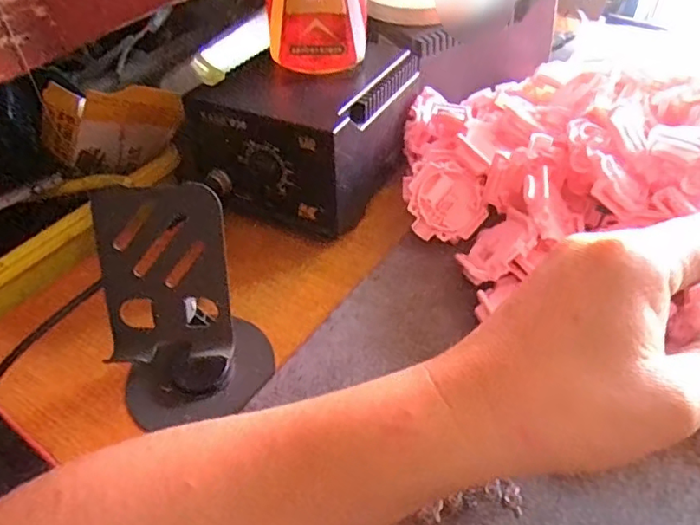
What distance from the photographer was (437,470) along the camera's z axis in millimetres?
185

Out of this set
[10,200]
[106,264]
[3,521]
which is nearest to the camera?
[3,521]

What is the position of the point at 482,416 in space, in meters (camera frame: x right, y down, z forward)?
(0.043, 0.050, 0.184)

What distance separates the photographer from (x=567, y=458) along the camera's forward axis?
7.22 inches

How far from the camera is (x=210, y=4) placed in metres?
0.589

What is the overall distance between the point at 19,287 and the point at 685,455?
413 mm

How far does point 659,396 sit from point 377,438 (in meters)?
0.090

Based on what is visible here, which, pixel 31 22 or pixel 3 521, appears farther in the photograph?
pixel 31 22

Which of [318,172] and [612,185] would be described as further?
[318,172]

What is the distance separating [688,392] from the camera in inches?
7.05

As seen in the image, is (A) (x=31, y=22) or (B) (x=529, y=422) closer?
(B) (x=529, y=422)

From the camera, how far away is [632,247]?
0.187m

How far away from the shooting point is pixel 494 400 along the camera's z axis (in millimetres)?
184

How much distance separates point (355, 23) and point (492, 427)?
0.289 metres

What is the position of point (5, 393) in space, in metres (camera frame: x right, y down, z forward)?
(-0.192, 0.073, 0.313)

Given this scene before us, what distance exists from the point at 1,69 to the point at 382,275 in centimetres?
24.7

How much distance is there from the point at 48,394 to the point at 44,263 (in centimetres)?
11.4

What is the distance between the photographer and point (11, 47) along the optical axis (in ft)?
1.006

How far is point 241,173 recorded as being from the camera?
390mm

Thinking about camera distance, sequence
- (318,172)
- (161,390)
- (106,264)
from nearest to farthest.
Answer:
(106,264) < (161,390) < (318,172)

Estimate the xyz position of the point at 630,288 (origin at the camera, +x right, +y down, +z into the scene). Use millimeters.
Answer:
(91, 9, 182)

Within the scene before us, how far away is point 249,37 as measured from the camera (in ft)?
1.510

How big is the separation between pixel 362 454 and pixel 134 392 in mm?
177
